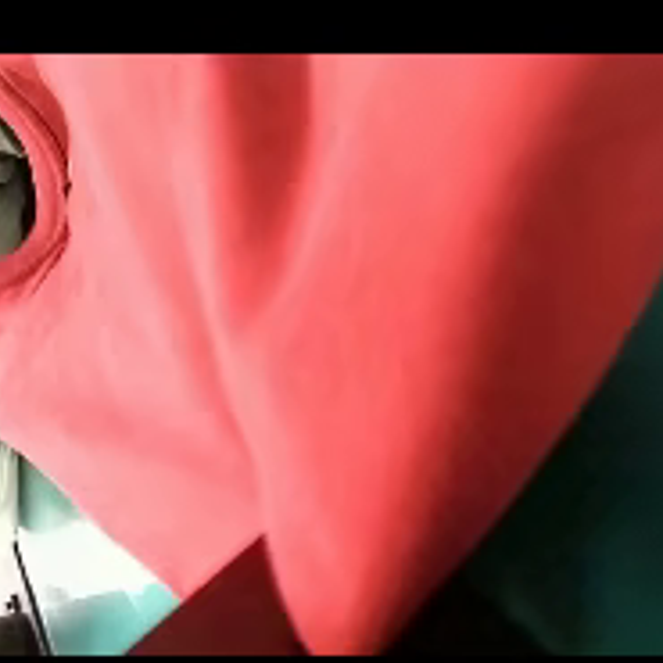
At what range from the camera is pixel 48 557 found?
0.493 metres

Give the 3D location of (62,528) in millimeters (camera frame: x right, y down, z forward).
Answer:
(-154, 113, 456)

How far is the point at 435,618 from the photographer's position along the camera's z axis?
0.361 ft

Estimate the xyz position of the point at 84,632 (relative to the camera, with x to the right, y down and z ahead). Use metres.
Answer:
(-0.135, 0.164, 0.432)

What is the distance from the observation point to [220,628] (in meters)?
0.106

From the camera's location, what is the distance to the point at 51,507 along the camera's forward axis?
479mm

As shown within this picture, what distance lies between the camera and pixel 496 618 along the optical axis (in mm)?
111

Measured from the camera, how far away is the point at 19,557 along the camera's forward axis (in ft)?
1.882

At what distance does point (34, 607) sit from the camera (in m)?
0.546

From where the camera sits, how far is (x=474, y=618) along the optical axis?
0.110 meters

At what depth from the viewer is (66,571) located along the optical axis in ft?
1.500
